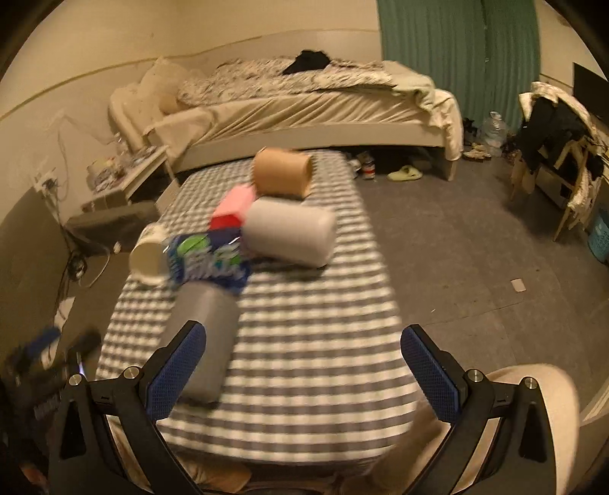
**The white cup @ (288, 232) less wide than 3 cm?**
no

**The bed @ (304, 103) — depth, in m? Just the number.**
1.041

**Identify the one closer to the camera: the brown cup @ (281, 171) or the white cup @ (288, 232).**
white cup

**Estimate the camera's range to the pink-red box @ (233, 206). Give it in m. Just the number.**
0.301

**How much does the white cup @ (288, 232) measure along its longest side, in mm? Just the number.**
108

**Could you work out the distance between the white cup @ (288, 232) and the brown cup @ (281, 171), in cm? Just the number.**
14.5

